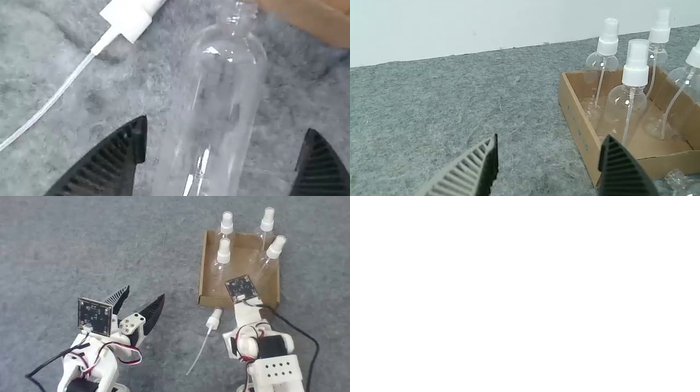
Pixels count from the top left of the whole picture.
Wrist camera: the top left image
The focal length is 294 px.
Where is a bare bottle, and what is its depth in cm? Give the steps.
Position in the image: (222, 80)
Endpoints: (171, 105), (253, 124)
Apparent size = sqrt((253 - 171)**2 + (124 - 105)**2) = 84 px
True size ~ 4.9 cm
Depth = focal length * true size / apparent size = 294 * 4.9 / 84 = 17.2 cm
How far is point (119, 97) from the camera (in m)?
0.17
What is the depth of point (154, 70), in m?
0.17
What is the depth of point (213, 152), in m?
0.17
